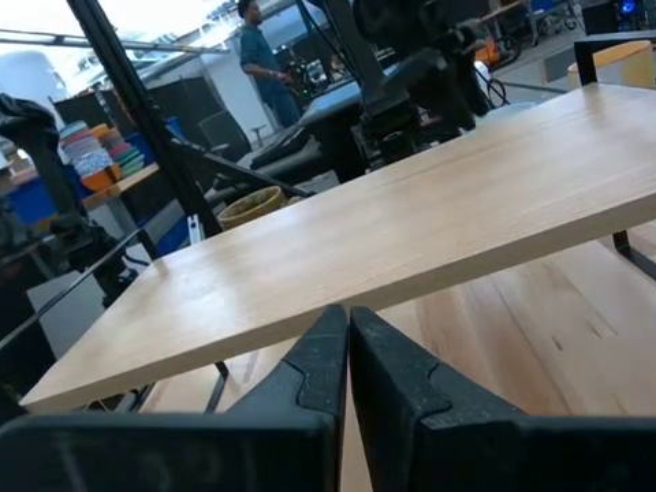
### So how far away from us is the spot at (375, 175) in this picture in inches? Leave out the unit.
14.8

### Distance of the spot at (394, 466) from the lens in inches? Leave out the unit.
2.7

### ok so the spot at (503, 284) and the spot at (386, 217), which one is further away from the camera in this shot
spot at (503, 284)

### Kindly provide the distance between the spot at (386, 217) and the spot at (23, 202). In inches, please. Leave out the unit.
106.6

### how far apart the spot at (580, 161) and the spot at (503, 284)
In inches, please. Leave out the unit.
7.6

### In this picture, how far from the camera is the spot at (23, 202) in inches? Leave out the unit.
93.1

